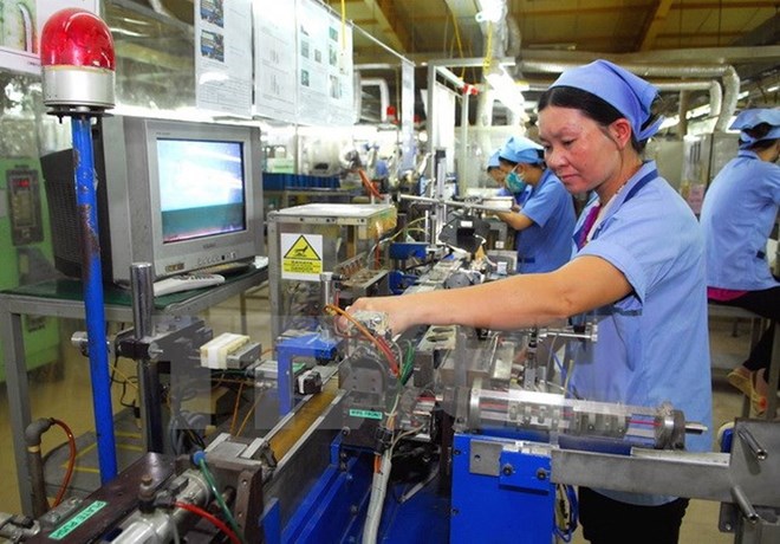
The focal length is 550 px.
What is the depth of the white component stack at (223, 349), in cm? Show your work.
Endpoints: (201, 365), (249, 336)
Real span: about 9.4 cm
Span in pixels = sqrt((249 - 201)^2 + (365 - 336)^2) = 56 px
Depth = focal length * real span / span in pixels = 550 * 9.4 / 56 = 92.3 cm
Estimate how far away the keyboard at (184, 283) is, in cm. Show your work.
Endpoints: (153, 290), (223, 276)
Real span: about 19.6 cm
Span in pixels = sqrt((223 - 153)^2 + (290 - 276)^2) = 71 px
Depth = focal length * real span / span in pixels = 550 * 19.6 / 71 = 151.8 cm
